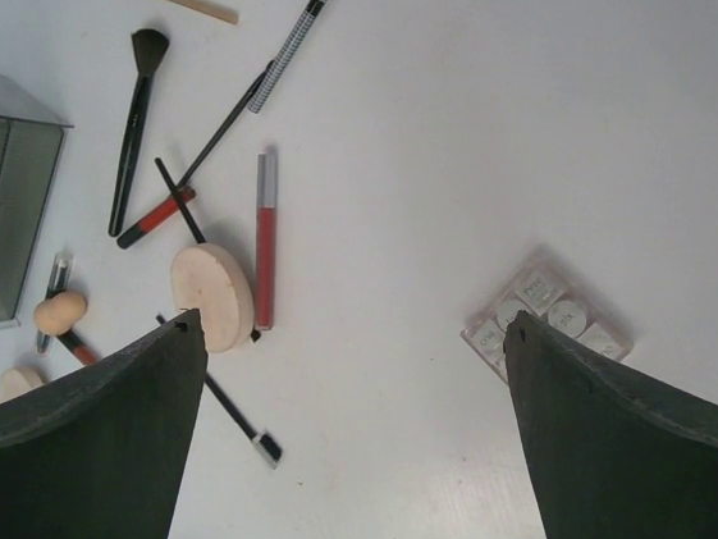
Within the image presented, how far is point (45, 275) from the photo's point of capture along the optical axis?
1.973ft

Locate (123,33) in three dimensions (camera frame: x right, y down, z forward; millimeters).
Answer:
(-218, -218, 503)

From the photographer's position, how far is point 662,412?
0.08 metres

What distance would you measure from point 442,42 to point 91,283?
0.42 metres

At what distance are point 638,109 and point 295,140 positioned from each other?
22.6cm

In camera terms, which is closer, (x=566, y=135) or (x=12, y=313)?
(x=566, y=135)

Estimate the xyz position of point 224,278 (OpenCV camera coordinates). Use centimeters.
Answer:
(-10.0, 0.6, 41.3)

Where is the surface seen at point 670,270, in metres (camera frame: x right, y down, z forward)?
(0.156, 0.001, 0.275)

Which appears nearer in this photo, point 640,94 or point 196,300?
point 640,94

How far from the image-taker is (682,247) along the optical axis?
0.27 metres

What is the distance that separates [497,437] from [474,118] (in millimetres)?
191

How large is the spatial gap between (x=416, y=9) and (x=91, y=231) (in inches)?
15.28

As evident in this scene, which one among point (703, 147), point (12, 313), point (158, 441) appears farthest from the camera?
point (12, 313)

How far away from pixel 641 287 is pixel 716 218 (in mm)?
47

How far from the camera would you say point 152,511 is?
0.11 meters

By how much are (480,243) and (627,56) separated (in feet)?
0.41

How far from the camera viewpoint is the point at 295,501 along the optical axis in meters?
0.42

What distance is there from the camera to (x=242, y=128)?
1.407ft

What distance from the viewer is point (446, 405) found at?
350 millimetres

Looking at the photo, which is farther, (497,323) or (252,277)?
(252,277)

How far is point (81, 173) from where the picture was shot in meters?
0.55

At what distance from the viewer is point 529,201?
1.023ft

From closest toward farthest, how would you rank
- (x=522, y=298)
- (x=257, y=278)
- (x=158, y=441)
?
(x=158, y=441) < (x=522, y=298) < (x=257, y=278)
